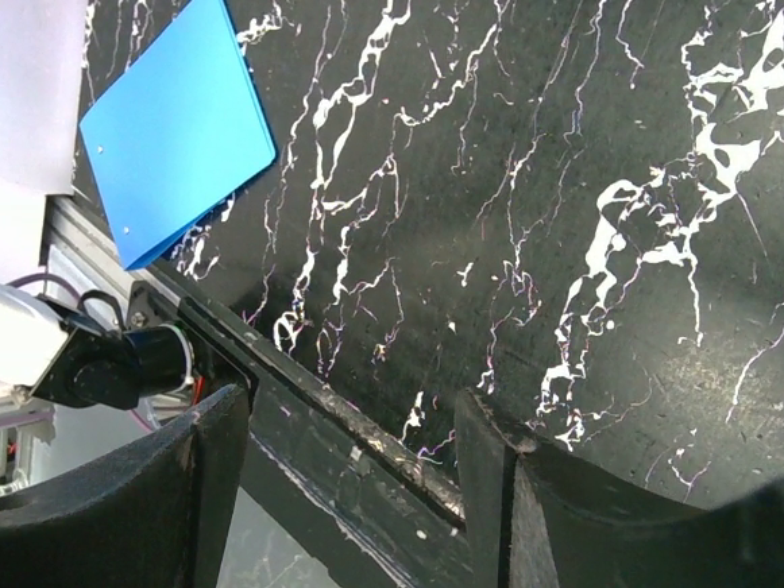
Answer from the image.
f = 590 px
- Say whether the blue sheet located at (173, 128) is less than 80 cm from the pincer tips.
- yes
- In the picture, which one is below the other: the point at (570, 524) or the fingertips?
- the point at (570, 524)
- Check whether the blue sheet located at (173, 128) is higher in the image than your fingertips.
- yes
